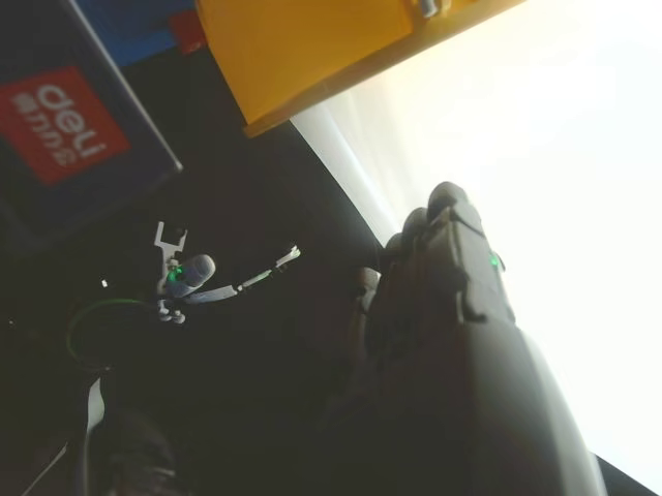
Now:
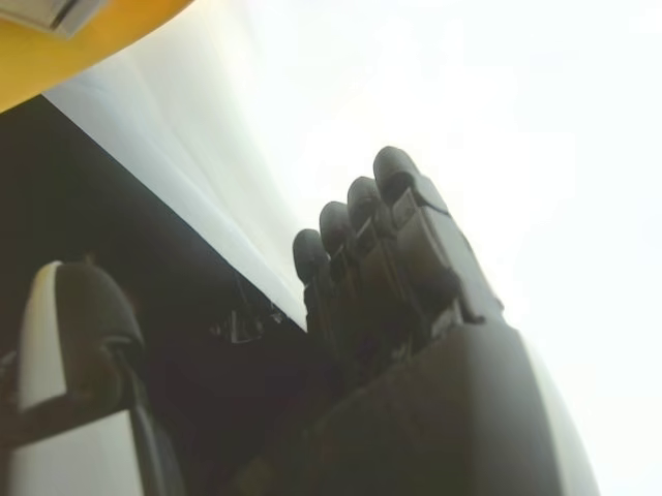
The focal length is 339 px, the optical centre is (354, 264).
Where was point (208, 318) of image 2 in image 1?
[352, 275]
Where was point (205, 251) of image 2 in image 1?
[358, 224]
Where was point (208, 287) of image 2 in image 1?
[356, 252]
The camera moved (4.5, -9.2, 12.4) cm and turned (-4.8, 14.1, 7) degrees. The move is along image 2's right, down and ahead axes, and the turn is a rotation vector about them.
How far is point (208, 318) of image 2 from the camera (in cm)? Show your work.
Same point in image 1: (352, 275)
Lens distortion: small
With the camera's turn undone = (352, 275) rotated by (4.8, -14.1, -7) degrees = (267, 252)
Parallax in y = 252 - 318 = -66 px
Pixels from centre = 252 - 264 = -12 px
Depth = (focal length × move down - pixels from centre × move ahead) / parallax = (339 × (-9.2) - (-12) × 12.4) / (-66) = (-3118.8 - (-148.8)) / (-66) = -2970 / (-66) = 45.0 cm
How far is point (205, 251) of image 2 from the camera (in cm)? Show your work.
Same point in image 1: (358, 224)
Lens distortion: small
With the camera's turn undone = (358, 224) rotated by (4.8, -14.1, -7) degrees = (266, 198)
Parallax in x = 266 - 205 = 61 px
Pixels from centre = 266 - 354 = -88 px
Depth = (focal length × move right - pixels from centre × move ahead) / parallax = (339 × 4.5 - (-88) × 12.4) / 61 = (1525.5 - (-1091.2)) / 61 = 2616.7 / 61 = 42.9 cm
